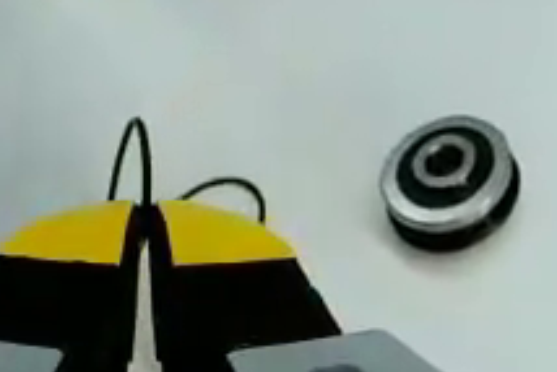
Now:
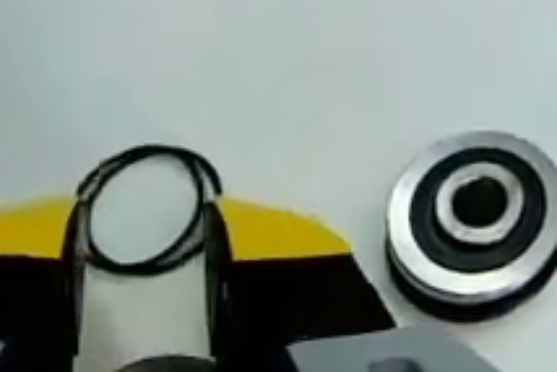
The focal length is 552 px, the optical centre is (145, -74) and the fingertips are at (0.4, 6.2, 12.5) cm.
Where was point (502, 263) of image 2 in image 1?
[467, 196]
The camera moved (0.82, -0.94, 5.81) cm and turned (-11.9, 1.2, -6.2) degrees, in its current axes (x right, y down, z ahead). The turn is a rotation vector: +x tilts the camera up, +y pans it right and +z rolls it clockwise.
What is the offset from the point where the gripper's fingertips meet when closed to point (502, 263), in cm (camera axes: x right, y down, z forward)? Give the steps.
Same point in image 1: (467, 196)
Lens distortion: too large to triangulate
Depth by eye ≈ 7.6 cm
Right of the camera ≈ 7.0 cm
Down from the camera ≈ 6.6 cm
From the fingertips = (right, down, depth) - fingertips = (7.0, 6.6, 7.6) - (0.4, 6.2, 12.5) = (6.6, 0.4, -4.9) cm
Would the fingertips close on that exact spot? no
